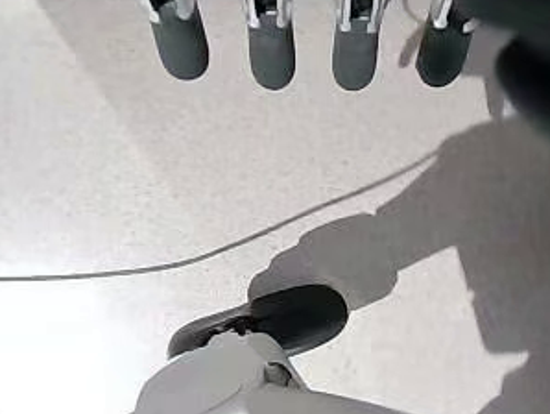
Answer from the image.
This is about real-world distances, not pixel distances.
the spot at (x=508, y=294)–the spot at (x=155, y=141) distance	433 mm
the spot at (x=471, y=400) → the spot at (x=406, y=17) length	449 mm
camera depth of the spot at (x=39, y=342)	551 mm
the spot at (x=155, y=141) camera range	602 mm
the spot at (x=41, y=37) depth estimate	597 mm
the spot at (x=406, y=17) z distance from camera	669 mm
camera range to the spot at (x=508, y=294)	640 mm
